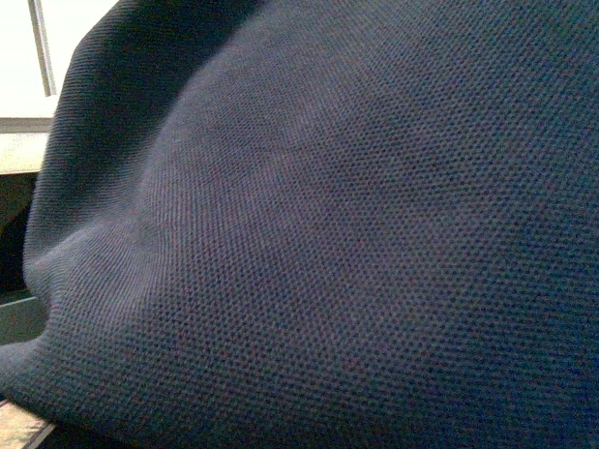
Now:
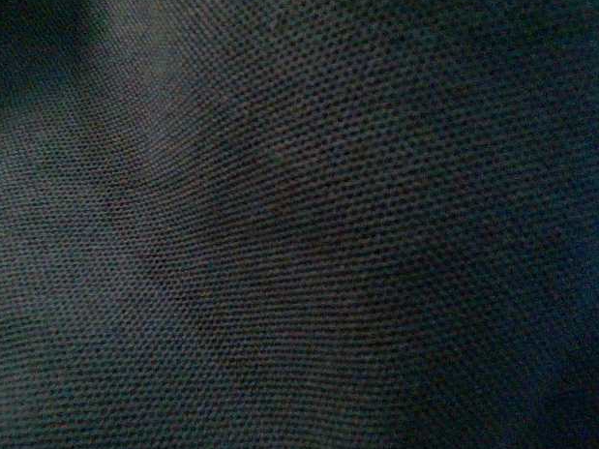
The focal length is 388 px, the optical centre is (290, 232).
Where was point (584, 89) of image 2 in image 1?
out of view
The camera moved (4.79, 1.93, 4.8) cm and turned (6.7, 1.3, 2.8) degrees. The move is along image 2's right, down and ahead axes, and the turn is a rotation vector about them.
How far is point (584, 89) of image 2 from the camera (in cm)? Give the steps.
In image 1: out of view, so can't triangulate
Estimated depth ≈ 5.4 cm
